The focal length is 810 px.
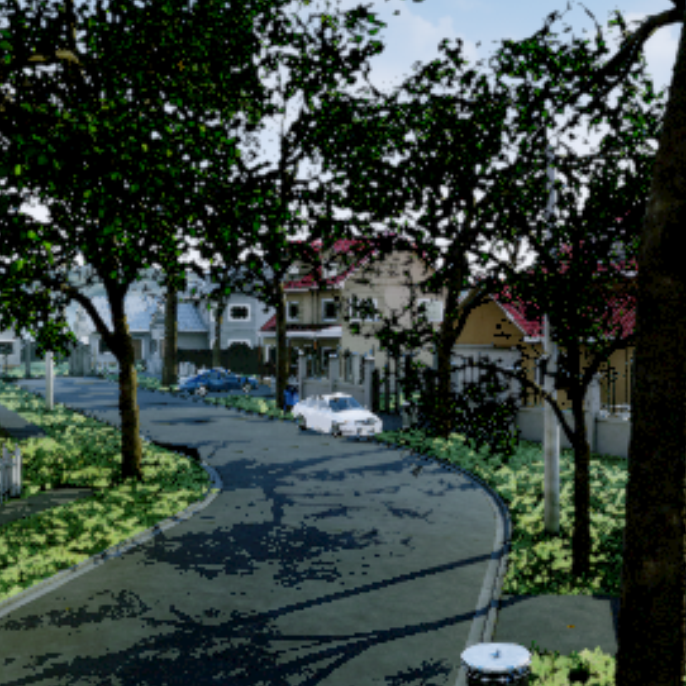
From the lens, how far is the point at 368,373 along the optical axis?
122 feet

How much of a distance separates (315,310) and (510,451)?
39419 mm

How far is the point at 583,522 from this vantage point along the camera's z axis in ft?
43.4

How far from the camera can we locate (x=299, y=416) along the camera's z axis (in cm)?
3190

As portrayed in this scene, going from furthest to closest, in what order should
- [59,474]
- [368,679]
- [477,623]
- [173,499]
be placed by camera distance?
[59,474] > [173,499] > [477,623] > [368,679]

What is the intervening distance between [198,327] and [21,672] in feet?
204

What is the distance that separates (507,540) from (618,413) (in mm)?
19706

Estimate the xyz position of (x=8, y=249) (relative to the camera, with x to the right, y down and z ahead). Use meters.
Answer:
(-2.89, -0.82, 7.03)

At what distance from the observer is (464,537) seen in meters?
15.9

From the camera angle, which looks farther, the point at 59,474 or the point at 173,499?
the point at 59,474

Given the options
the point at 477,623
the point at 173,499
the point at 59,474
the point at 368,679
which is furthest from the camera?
the point at 59,474

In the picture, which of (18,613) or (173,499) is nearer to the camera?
(18,613)

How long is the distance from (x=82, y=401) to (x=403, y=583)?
34.4 metres

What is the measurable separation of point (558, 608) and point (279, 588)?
14.0 feet

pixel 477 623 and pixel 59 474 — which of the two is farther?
pixel 59 474

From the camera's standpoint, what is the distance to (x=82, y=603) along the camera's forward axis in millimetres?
12246

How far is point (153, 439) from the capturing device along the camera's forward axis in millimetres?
29740

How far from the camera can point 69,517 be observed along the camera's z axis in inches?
676

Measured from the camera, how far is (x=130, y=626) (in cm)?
1131

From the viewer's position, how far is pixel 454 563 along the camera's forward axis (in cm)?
1424

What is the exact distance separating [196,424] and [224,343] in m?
34.9

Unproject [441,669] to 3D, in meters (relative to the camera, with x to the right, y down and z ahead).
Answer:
(1.21, 3.96, 9.92)

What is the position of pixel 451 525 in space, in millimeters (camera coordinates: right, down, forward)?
(2281, 3777, 16897)
